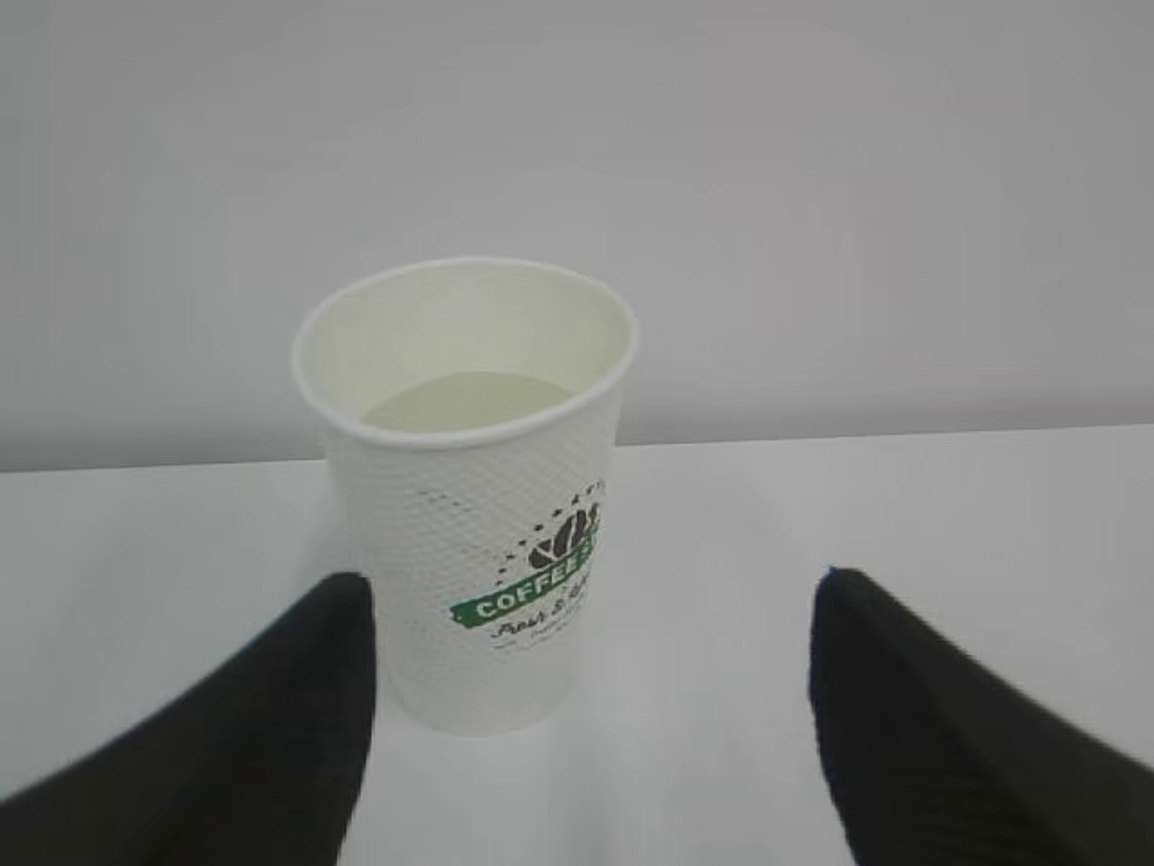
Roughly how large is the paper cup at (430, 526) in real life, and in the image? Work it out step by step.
True span ≈ 12.9 cm
Endpoints: (398, 696), (482, 258)
Apparent span = √((482 - 398)² + (696 - 258)²) = 446 px
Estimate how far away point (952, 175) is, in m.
0.35
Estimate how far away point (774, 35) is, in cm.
31.0
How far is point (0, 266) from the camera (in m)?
0.34
